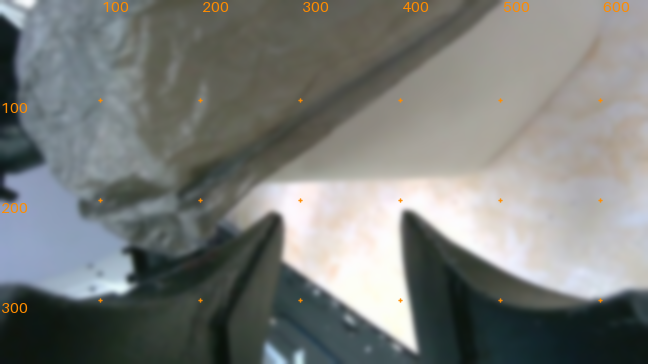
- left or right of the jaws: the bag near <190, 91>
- left
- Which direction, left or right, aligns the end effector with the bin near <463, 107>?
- right
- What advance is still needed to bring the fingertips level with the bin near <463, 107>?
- about 0.071 m
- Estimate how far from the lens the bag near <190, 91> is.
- about 0.088 m
